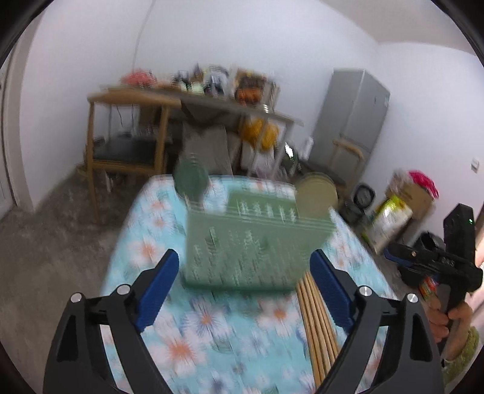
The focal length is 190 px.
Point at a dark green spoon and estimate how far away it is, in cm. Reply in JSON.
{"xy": [192, 182], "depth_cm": 19.8}
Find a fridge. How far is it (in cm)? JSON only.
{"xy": [351, 115], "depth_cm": 162.0}
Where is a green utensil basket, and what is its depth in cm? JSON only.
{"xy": [251, 242], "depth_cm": 20.8}
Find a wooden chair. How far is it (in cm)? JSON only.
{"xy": [127, 142], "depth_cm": 82.3}
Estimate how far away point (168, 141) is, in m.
0.98
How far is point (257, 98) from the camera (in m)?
0.98
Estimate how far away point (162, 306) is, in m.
0.20
